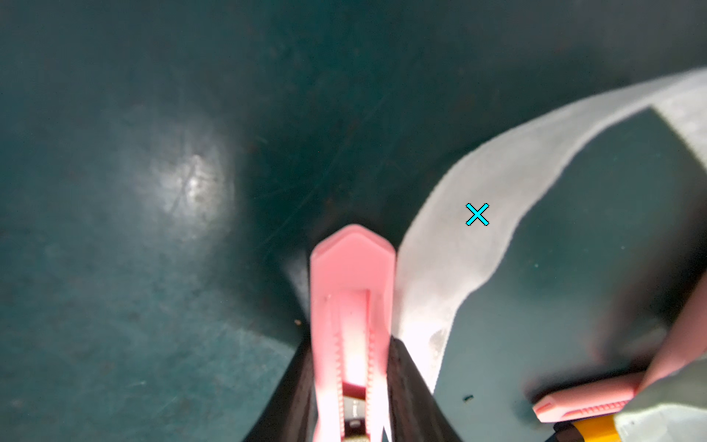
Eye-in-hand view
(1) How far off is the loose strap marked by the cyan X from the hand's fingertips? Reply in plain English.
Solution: About 0.067 metres from the loose strap marked by the cyan X.
